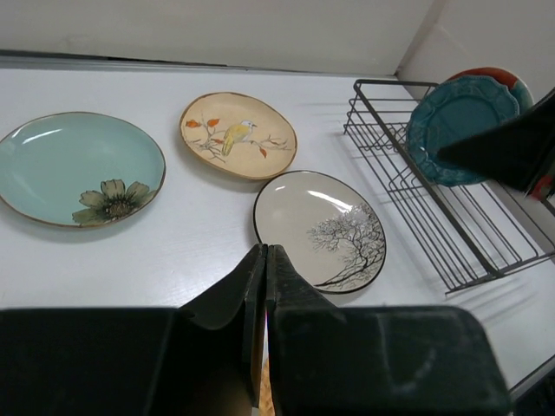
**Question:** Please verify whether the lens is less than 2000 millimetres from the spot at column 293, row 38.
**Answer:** yes

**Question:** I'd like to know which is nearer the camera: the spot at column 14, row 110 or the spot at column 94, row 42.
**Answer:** the spot at column 14, row 110

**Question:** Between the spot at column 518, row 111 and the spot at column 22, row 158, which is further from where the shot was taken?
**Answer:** the spot at column 518, row 111

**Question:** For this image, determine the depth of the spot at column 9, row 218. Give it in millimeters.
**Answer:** about 386 millimetres

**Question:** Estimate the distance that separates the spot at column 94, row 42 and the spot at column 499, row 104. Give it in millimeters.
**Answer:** about 704 millimetres

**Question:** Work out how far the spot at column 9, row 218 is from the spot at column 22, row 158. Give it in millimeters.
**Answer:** about 85 millimetres

